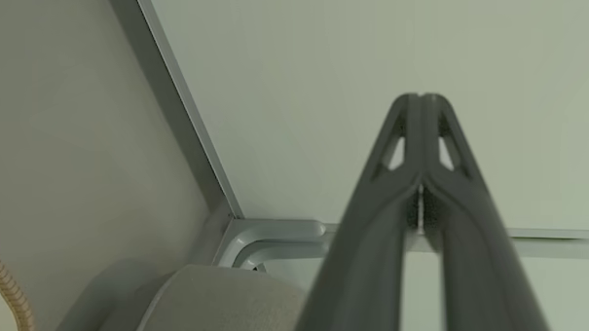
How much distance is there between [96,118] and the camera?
2.426ft

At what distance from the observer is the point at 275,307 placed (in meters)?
0.670

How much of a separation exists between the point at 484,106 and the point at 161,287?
0.513 metres

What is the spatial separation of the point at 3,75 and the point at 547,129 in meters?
0.705

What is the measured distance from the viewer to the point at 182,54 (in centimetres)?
74.6

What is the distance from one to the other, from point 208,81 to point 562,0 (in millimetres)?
528

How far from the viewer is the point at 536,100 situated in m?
0.629

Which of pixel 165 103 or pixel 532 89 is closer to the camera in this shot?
pixel 532 89

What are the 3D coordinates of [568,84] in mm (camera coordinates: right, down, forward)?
(378, -107, 593)

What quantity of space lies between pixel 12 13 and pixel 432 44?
50.6 centimetres

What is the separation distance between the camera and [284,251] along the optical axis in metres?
1.051

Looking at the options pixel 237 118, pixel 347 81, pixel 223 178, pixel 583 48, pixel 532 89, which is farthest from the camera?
pixel 223 178

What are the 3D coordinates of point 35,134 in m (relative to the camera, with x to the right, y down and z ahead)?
(-0.304, -0.041, 0.649)

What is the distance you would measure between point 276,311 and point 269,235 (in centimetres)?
34.8

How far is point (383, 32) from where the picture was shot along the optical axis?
62.2cm

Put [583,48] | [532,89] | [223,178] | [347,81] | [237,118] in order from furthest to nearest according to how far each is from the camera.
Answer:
[223,178] > [237,118] > [347,81] > [532,89] > [583,48]

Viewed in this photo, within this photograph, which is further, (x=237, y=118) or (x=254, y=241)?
(x=254, y=241)

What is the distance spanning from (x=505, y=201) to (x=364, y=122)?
29.2 centimetres

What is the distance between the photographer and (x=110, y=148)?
77.1cm

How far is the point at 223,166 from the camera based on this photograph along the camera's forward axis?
0.916 metres

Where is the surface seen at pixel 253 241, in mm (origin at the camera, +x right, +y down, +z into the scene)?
(-73, 147, 1025)

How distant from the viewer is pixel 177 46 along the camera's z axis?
29.02 inches

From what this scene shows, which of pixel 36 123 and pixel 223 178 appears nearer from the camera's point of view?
pixel 36 123
